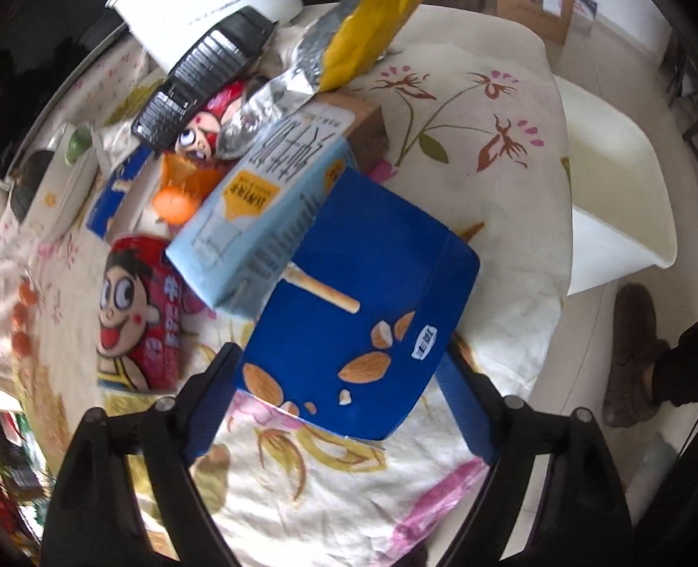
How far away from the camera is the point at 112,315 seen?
99 millimetres

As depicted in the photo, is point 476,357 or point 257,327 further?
point 476,357

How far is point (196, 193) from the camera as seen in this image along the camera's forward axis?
0.11 metres

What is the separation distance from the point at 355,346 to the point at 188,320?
110 mm

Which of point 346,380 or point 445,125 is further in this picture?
point 445,125

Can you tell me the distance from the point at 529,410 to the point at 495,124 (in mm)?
161

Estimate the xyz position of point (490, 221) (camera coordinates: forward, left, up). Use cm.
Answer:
(12.3, -7.1, 3.0)

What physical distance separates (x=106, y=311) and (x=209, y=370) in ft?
0.25

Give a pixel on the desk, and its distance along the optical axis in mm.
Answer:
[476, 139], 137 mm

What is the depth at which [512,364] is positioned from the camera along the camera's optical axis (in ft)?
0.36

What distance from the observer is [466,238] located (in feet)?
0.41

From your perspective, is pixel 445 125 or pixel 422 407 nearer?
pixel 422 407

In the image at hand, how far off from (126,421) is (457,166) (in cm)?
18.7

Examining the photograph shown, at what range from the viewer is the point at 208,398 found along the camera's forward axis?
7.7 cm

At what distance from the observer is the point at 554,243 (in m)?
0.11

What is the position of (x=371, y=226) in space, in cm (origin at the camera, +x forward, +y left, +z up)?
(9.7, -0.8, 2.0)

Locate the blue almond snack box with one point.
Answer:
(363, 332)

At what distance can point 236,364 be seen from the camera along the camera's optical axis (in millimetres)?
98

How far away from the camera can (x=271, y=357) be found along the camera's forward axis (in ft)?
0.30
